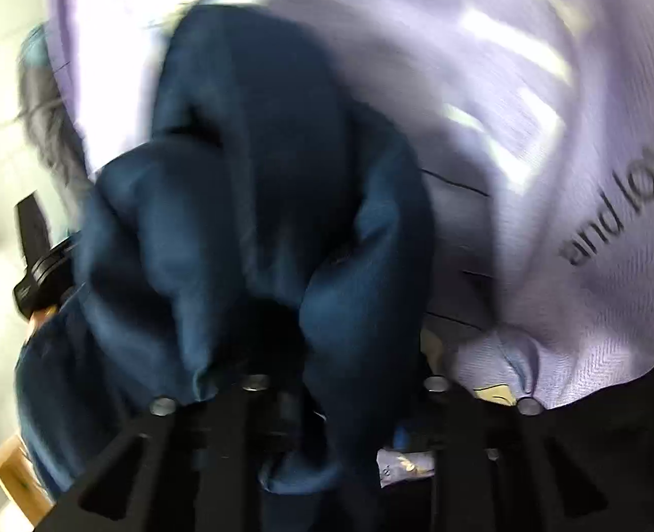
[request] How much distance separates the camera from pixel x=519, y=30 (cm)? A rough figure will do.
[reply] 7
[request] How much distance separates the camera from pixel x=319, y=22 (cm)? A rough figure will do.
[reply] 11
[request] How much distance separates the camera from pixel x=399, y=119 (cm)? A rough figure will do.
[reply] 12
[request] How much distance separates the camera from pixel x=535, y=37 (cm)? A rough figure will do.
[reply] 7
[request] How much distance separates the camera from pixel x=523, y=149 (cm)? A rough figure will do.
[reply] 10
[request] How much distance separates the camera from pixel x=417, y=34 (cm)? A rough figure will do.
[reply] 9
